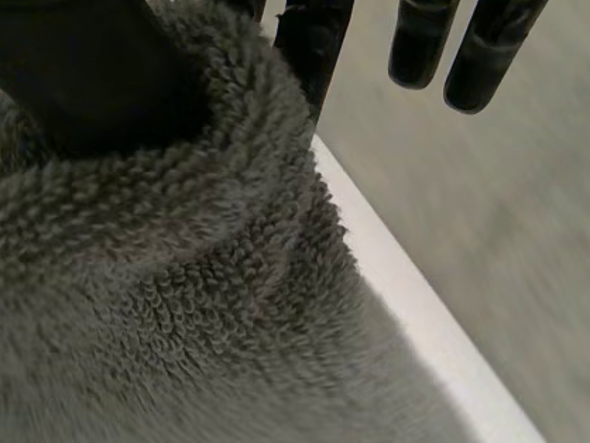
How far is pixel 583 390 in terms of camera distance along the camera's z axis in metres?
0.559

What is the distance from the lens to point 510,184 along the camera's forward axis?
0.630 metres

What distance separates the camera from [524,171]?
62.4 cm

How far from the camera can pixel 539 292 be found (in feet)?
1.954

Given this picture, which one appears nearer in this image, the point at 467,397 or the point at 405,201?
the point at 467,397

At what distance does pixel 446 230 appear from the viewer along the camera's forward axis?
66.3 centimetres

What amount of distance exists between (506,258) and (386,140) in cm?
21.2

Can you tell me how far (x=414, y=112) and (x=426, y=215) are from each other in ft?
0.434

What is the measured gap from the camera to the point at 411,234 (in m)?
0.688

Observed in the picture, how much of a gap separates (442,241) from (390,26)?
11.75 inches

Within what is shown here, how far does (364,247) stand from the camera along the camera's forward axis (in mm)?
604

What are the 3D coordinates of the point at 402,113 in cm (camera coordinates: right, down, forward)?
(13.5, -13.6, 72.0)

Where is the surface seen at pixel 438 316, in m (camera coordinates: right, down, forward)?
(0.153, 0.102, 0.609)

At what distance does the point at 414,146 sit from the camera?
27.70 inches

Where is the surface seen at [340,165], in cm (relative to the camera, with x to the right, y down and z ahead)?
(6.1, -7.5, 76.1)

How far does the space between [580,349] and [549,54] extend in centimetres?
31.2

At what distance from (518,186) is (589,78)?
0.421 feet

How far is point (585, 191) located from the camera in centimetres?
58.6

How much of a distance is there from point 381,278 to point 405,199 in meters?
0.157
